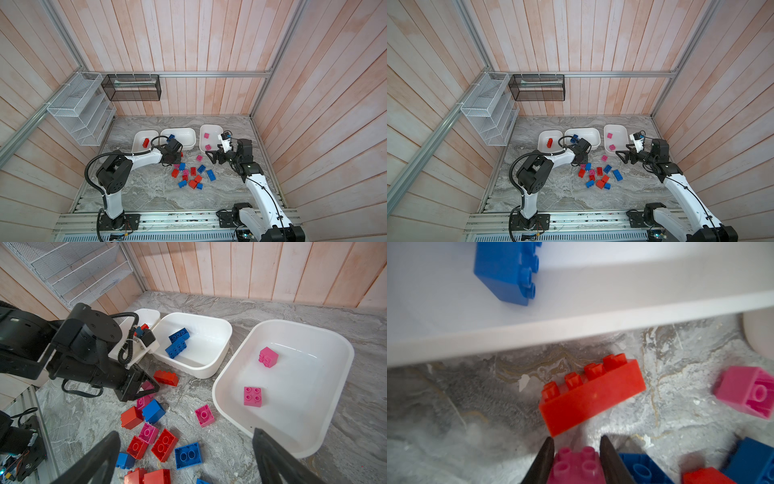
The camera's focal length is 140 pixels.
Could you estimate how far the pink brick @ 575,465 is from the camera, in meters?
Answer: 0.081m
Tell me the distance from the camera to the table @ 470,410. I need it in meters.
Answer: 0.098m
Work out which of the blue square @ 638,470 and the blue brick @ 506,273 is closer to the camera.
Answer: the blue brick
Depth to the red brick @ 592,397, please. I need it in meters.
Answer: 0.079m
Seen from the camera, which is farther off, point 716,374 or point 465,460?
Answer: point 716,374
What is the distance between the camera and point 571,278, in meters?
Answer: 0.099m
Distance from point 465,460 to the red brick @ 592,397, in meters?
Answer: 0.106m
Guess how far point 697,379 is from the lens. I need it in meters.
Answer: 0.126m
